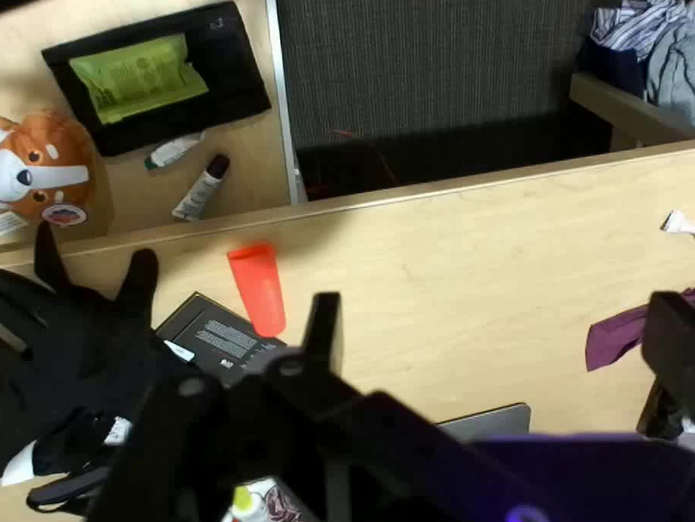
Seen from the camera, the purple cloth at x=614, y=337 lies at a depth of 74.9 centimeters.
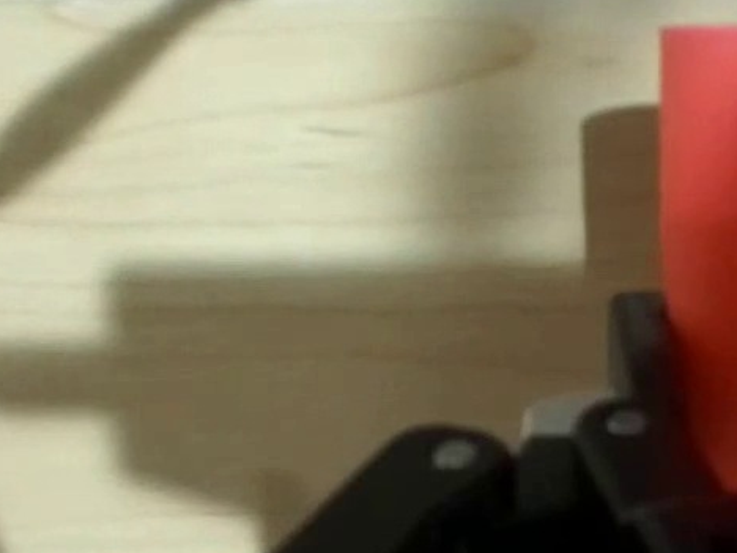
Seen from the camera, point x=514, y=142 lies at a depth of 21.5 centimeters.
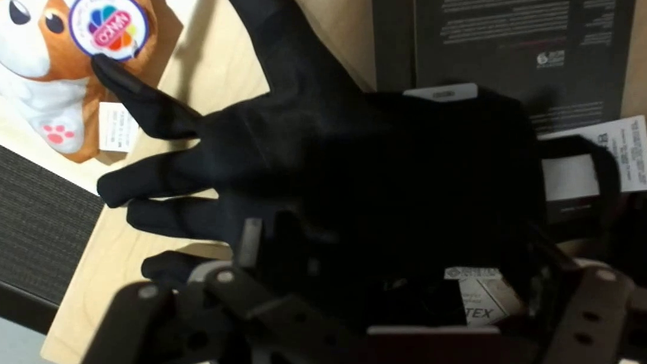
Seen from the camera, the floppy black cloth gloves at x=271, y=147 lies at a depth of 20.7 centimeters.
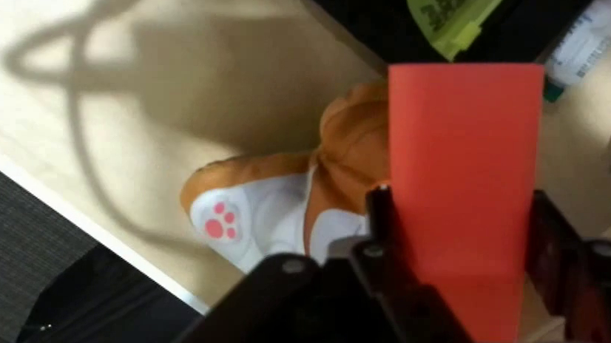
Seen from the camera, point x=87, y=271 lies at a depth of 100.2 centimeters.
